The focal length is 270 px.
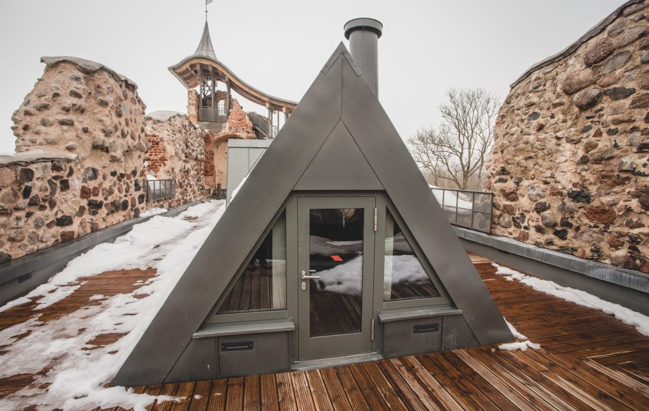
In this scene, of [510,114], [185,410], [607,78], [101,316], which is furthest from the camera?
[510,114]

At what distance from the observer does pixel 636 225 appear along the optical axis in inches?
133

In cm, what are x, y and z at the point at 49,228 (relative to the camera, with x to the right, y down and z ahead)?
(-414, 34, 406)

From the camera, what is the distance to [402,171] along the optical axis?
2.41 metres

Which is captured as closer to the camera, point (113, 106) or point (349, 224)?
point (349, 224)

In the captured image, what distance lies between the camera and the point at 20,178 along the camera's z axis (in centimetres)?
355

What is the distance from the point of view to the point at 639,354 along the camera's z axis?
8.53 ft

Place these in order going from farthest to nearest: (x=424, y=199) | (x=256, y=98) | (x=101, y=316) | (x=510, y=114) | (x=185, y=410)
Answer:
(x=256, y=98)
(x=510, y=114)
(x=101, y=316)
(x=424, y=199)
(x=185, y=410)

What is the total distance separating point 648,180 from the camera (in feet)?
10.6

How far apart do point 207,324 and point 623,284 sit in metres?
4.86

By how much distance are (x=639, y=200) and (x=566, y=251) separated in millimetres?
1159

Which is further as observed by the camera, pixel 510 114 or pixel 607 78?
pixel 510 114

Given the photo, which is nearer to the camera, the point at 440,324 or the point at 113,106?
the point at 440,324

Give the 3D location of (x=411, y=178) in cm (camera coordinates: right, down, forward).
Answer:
(78, -24, 242)

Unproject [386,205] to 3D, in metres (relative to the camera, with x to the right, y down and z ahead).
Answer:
(0.55, 0.00, 2.41)

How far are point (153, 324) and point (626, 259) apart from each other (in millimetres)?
5327

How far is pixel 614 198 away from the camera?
11.8ft

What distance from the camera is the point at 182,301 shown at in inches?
82.4

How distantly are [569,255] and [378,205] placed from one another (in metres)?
3.76

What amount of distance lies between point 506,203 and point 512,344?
3.42 meters

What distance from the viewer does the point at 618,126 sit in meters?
3.56

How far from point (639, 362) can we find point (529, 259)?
2.41 m

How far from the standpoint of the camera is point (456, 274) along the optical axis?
8.30 ft
